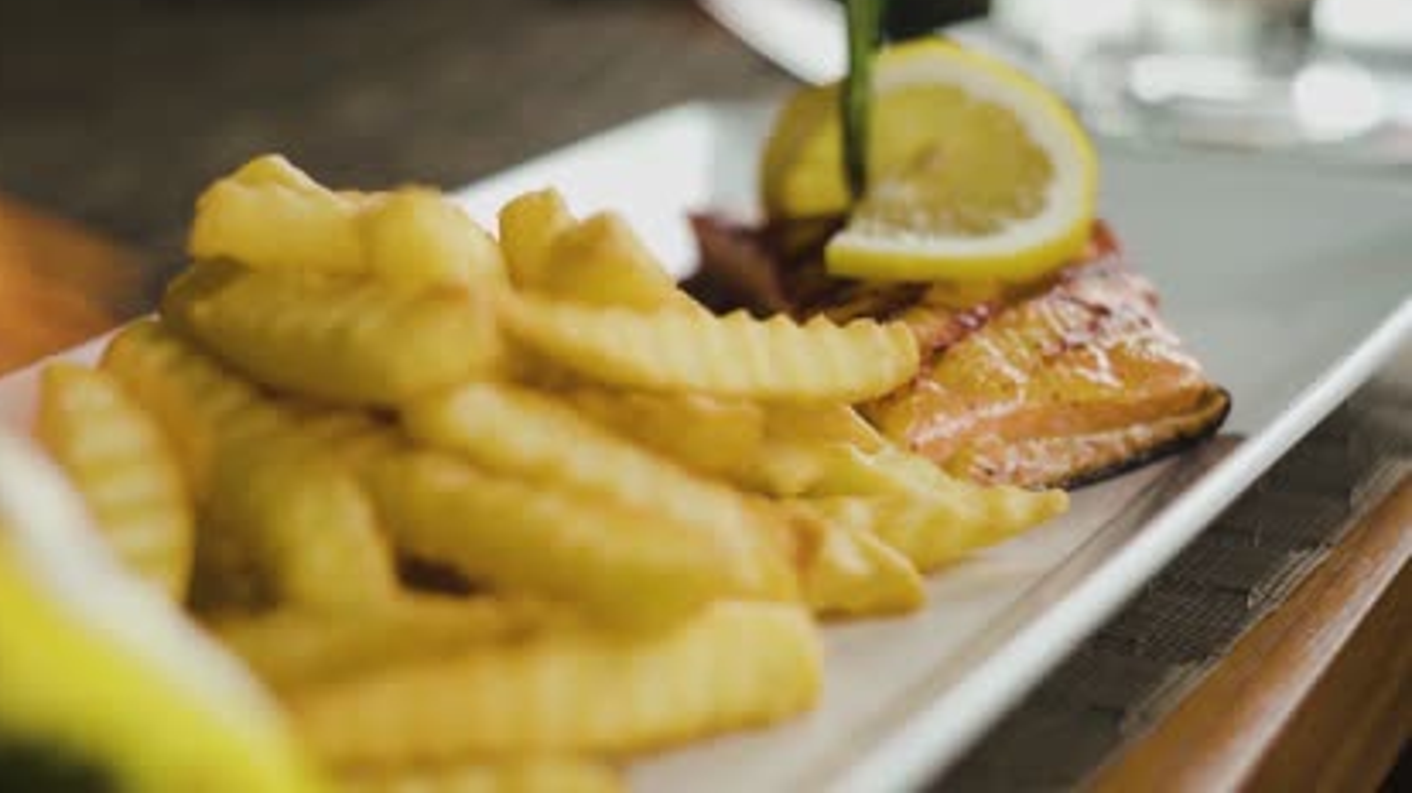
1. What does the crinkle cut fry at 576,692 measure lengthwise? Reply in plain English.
The real-world length of the crinkle cut fry at 576,692 comes to approximately 7.1 cm.
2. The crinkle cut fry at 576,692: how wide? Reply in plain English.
Measured across, the crinkle cut fry at 576,692 comes to 1.5 cm.
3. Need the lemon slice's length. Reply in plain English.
The longest visible dimension of the lemon slice is 6.3 cm.
